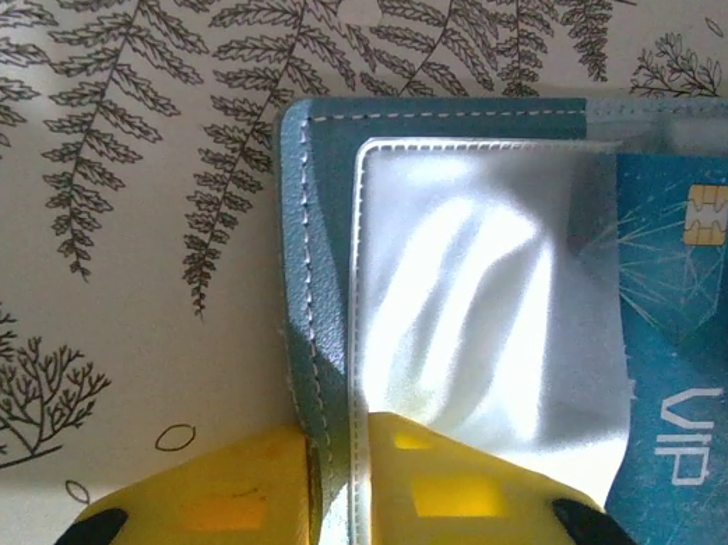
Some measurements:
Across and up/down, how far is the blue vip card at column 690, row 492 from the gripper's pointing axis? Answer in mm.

right: 73mm / down: 23mm

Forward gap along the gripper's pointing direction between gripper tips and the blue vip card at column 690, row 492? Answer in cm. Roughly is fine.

1cm

